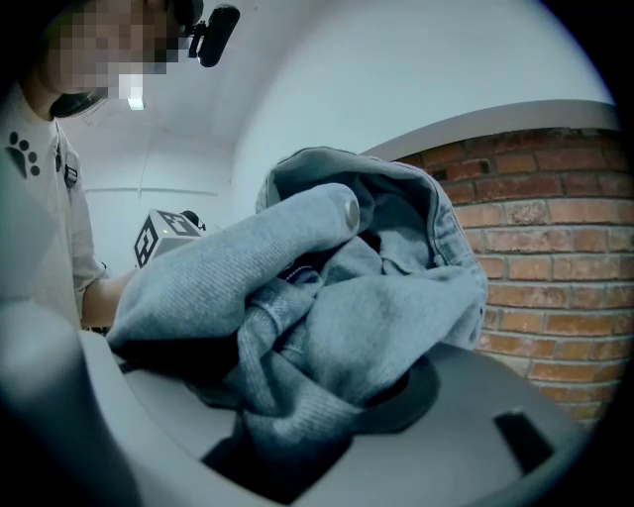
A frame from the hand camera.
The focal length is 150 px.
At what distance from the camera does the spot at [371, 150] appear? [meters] 0.30 m
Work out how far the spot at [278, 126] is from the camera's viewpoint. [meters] 0.72 m
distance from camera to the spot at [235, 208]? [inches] 67 in
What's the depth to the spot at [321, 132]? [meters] 0.43 m
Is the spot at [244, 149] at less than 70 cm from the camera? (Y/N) N
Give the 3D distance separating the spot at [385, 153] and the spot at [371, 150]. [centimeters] 4 cm
